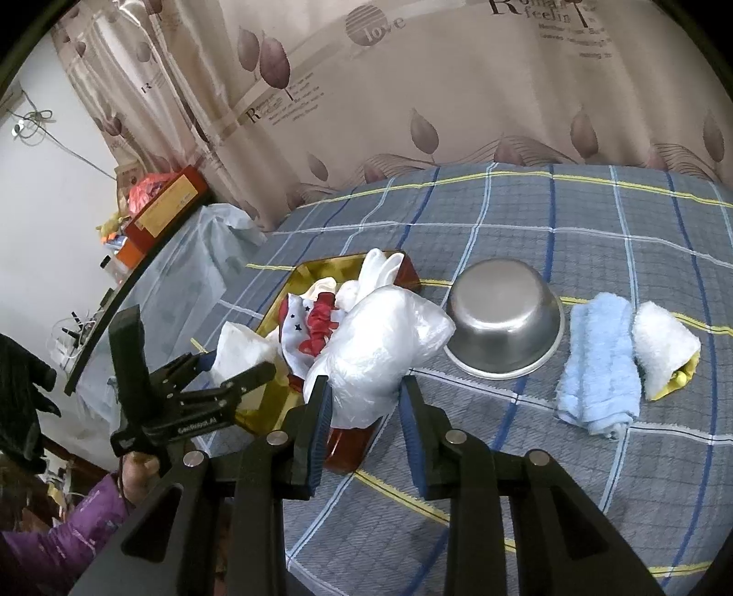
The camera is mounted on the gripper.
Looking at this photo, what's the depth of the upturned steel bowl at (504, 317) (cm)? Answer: Along the camera's viewing axis, the upturned steel bowl at (504, 317) is 20.3 cm out.
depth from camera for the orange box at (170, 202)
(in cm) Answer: The orange box at (170, 202) lies at roughly 76.6 cm from the camera.
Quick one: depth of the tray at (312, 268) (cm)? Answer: The tray at (312, 268) appears at a camera distance of 39.0 cm.
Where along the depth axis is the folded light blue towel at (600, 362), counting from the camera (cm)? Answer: The camera is separated from the folded light blue towel at (600, 362) by 14.4 cm.
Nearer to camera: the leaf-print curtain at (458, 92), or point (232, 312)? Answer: Of point (232, 312) and the leaf-print curtain at (458, 92), the one nearer the lens is the leaf-print curtain at (458, 92).
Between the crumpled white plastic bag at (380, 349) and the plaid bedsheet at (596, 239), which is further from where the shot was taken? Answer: Checking the plaid bedsheet at (596, 239) against the crumpled white plastic bag at (380, 349), the farther from the camera turns out to be the plaid bedsheet.
